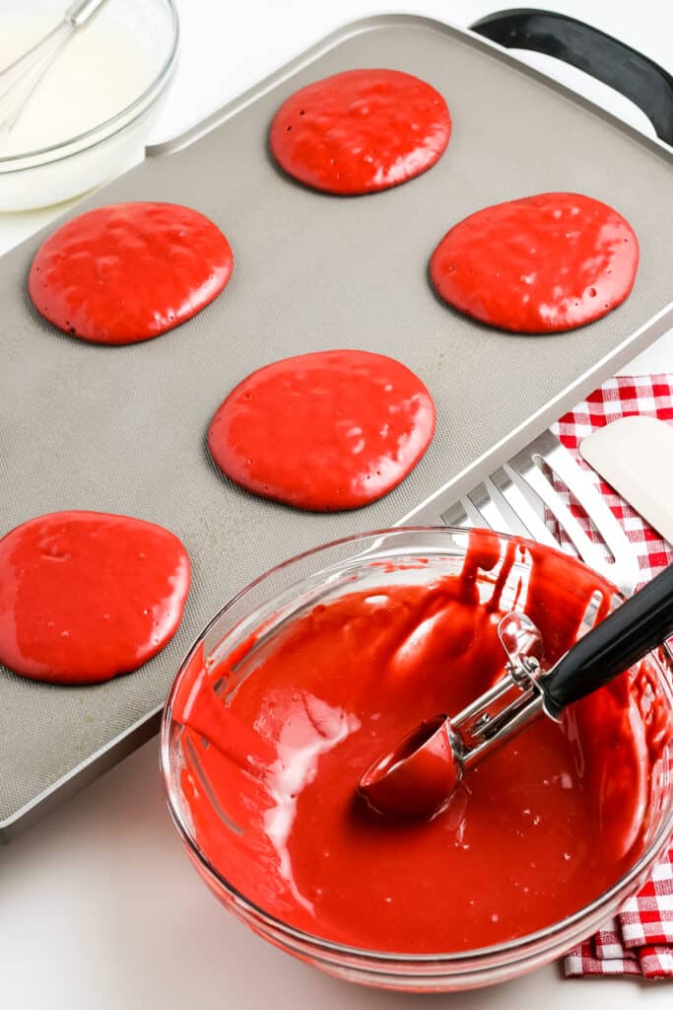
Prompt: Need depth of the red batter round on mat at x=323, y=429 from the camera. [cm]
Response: 75.3 centimetres

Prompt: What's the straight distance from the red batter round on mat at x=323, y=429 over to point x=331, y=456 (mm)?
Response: 15 millimetres

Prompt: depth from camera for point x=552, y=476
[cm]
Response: 75.4 centimetres

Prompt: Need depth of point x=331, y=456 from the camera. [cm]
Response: 74.3 centimetres

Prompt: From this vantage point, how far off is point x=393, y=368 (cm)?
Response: 77.6 centimetres

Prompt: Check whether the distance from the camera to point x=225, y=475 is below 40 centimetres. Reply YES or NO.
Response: NO

